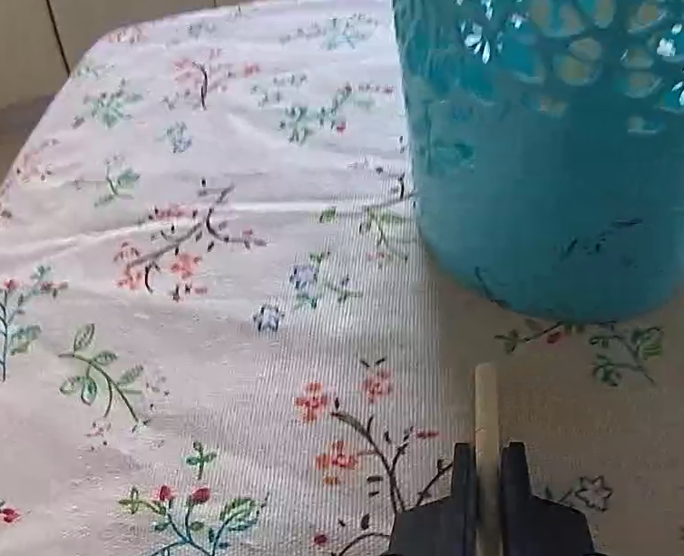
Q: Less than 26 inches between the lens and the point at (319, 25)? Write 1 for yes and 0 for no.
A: 1
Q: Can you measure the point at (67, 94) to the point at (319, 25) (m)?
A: 0.149
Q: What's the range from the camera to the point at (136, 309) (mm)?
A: 174
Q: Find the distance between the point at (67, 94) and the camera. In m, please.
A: 0.280
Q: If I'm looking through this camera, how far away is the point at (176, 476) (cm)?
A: 13.5
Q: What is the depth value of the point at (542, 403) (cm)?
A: 13.7
